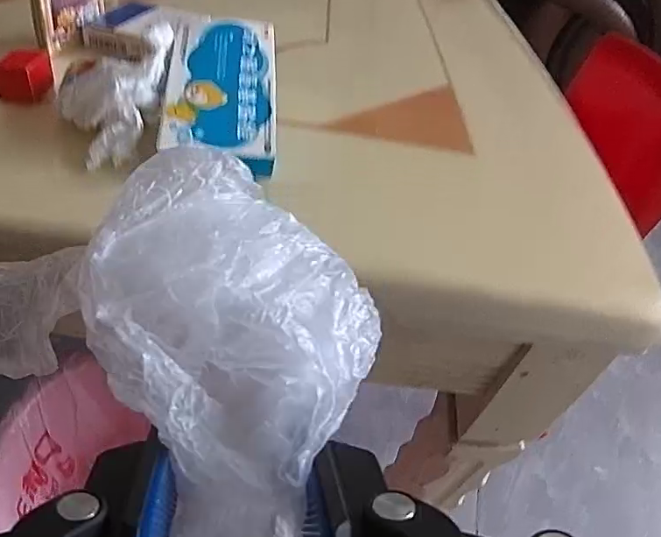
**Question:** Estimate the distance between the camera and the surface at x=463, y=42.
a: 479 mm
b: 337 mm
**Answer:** a

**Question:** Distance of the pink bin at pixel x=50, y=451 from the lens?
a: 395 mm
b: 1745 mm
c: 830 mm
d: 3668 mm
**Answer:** a

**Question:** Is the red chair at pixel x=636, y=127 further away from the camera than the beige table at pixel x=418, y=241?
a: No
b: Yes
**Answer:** b

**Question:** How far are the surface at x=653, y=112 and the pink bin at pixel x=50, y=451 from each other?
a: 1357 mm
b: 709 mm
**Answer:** b

